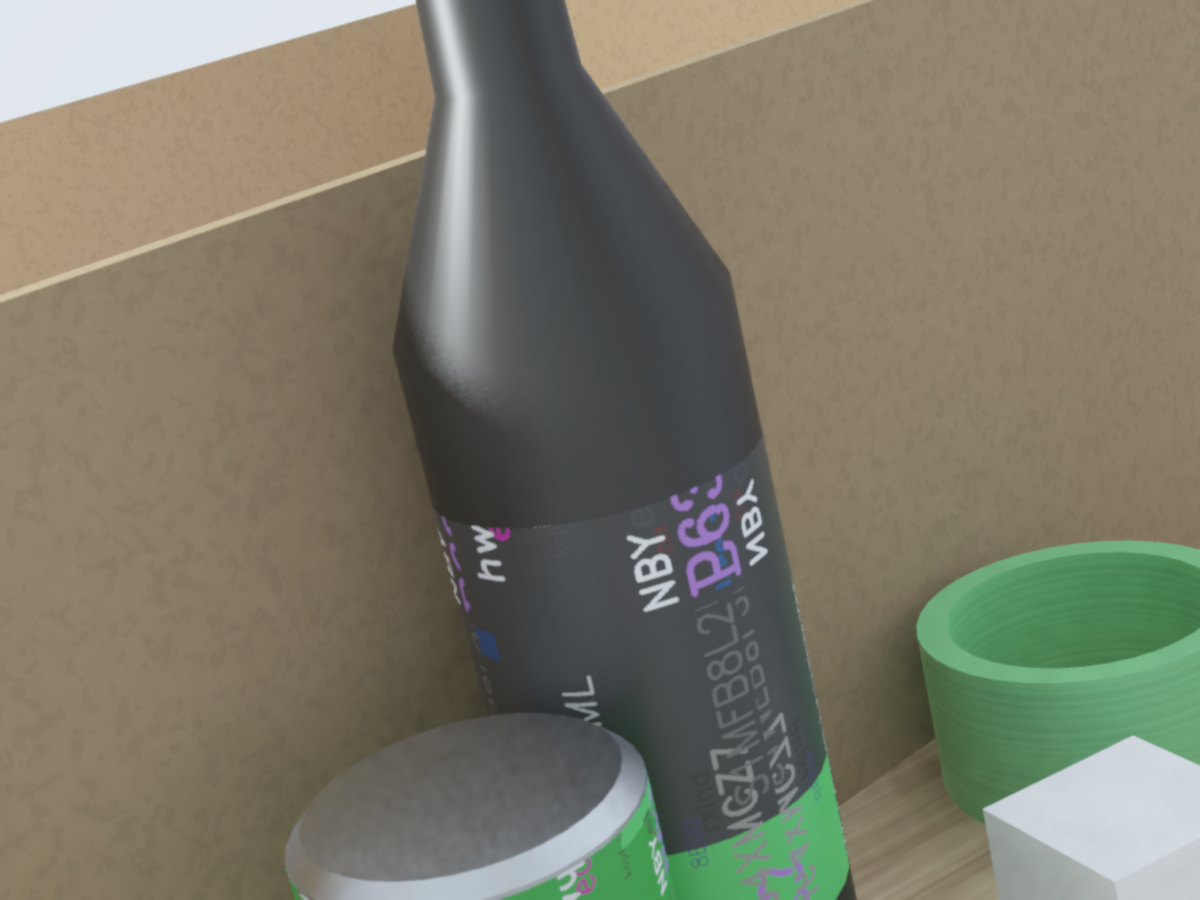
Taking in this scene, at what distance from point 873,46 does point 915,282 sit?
7.0 cm

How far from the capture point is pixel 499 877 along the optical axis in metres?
0.362

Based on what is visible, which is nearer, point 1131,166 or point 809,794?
point 809,794

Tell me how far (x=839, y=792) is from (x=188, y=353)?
25.1cm

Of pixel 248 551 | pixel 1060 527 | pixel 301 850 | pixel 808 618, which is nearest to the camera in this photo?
pixel 301 850

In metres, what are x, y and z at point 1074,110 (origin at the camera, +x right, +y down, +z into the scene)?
(0.149, -0.107, 0.621)

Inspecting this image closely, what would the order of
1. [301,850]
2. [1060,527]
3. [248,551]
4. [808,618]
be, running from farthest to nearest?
[1060,527] > [808,618] > [248,551] > [301,850]

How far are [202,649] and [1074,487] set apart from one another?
0.319m

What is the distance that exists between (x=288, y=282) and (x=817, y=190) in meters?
0.173

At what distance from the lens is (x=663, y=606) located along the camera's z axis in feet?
1.365

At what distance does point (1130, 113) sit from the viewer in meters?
0.641

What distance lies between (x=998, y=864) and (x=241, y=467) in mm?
201

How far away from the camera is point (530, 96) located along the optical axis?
404 millimetres

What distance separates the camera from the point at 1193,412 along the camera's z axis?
2.235 ft

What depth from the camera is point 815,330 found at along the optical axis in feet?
1.814

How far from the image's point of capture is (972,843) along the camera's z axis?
54.3cm

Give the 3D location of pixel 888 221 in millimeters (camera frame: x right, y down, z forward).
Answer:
(83, -66, 569)

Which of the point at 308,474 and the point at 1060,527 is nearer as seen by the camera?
the point at 308,474

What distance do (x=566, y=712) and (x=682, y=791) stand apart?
3.1cm

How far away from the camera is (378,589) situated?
1.519 ft

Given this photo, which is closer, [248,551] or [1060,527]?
[248,551]

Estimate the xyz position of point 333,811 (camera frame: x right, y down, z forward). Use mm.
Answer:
(-54, 73, 398)

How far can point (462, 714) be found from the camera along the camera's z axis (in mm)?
483
